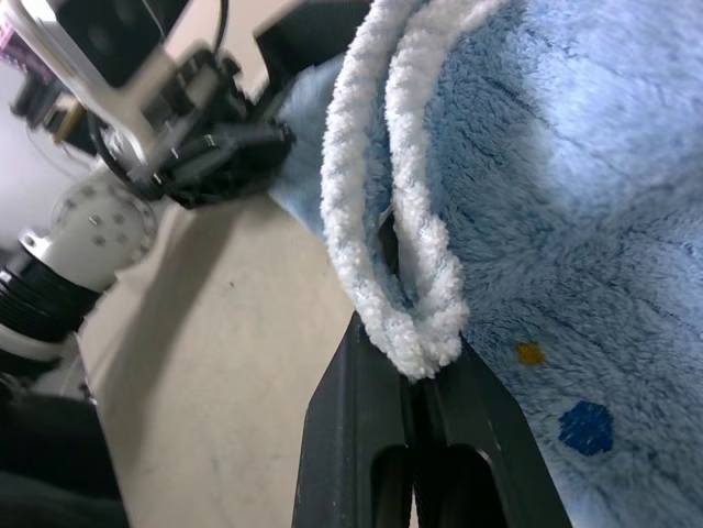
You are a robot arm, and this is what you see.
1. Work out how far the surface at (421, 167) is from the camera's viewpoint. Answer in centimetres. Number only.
7.2
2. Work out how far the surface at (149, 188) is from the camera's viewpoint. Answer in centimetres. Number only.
22.4
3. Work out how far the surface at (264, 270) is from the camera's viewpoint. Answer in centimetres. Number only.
23.8
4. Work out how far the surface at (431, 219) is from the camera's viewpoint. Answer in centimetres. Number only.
7.0
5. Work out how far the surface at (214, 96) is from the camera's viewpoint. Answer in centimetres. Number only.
21.2
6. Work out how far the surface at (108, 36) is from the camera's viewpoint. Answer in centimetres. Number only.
17.8
